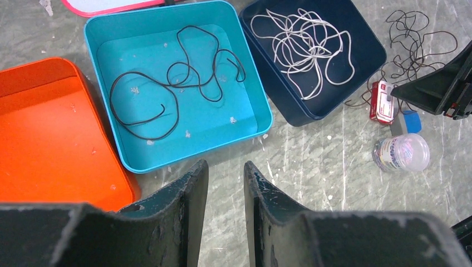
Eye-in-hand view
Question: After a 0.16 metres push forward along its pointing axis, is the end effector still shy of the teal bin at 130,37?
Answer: Yes

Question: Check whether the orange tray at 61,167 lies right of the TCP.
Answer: No

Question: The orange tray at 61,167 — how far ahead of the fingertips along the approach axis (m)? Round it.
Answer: Roughly 0.07 metres.

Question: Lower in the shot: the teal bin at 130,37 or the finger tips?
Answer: The finger tips.

